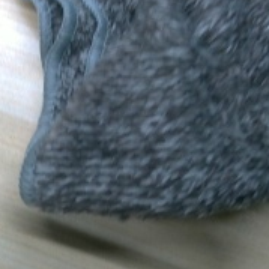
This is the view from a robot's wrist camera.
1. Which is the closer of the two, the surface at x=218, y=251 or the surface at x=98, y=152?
The surface at x=98, y=152.
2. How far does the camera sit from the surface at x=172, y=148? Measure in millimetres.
95mm.
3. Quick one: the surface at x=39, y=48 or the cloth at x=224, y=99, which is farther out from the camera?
The surface at x=39, y=48.
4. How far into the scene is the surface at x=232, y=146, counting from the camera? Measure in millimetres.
101mm.
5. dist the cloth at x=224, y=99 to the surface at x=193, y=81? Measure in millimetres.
13mm.
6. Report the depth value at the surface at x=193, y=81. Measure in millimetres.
97mm.
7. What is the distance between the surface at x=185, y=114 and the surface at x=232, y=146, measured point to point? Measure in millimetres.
17mm.
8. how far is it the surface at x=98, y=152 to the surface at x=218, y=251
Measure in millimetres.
58mm.
